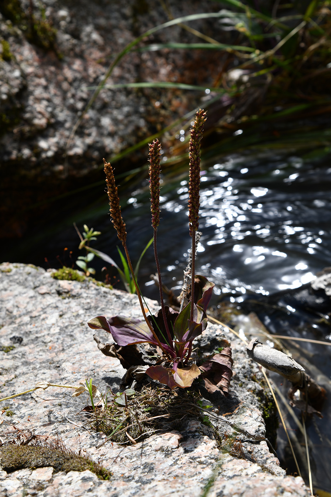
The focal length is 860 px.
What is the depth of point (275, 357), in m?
0.525
